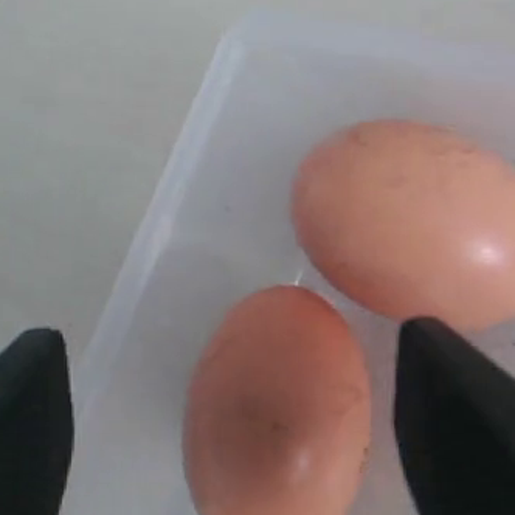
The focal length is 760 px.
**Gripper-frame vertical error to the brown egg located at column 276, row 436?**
down 3.1 cm

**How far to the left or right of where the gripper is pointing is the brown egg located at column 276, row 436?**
right 1.0 cm

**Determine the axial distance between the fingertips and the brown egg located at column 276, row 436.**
2.5 cm

